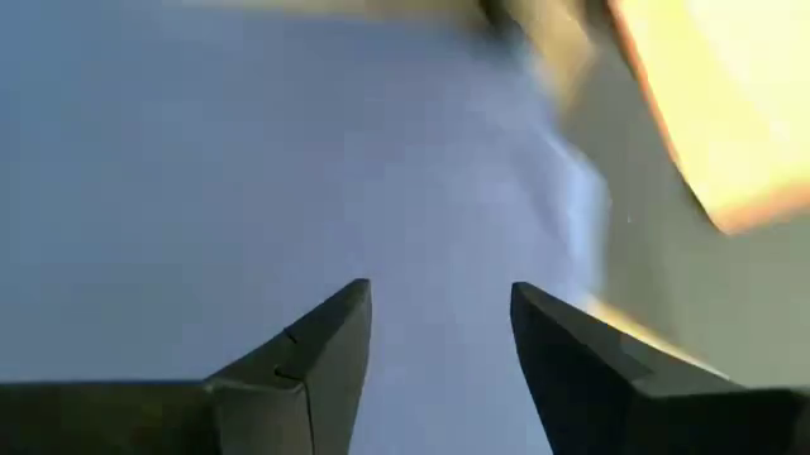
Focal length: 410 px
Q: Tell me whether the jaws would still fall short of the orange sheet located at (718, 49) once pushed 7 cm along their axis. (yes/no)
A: Yes.
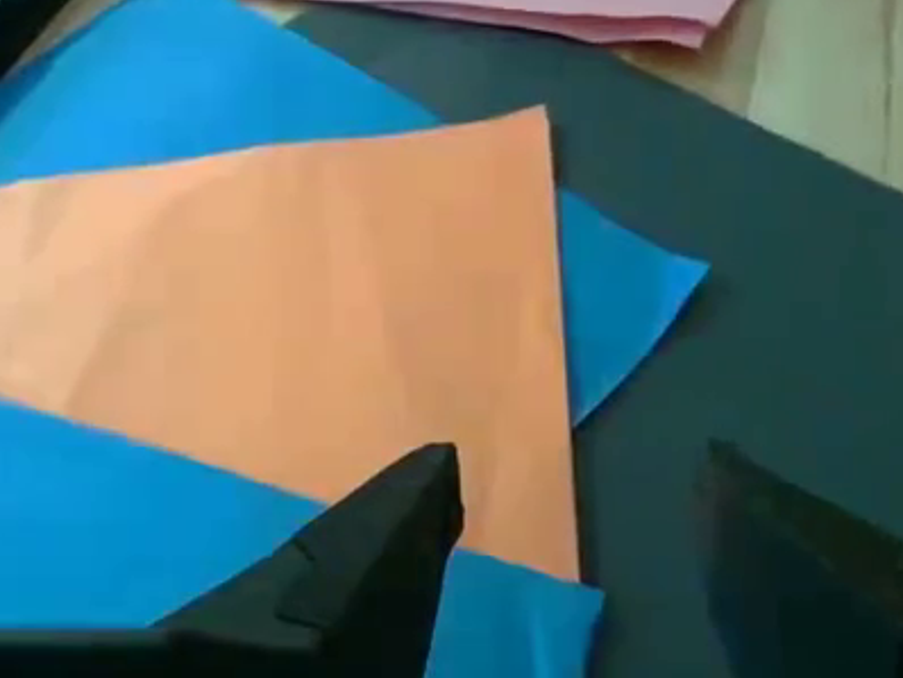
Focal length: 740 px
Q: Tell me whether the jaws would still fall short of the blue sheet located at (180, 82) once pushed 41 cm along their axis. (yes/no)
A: No.
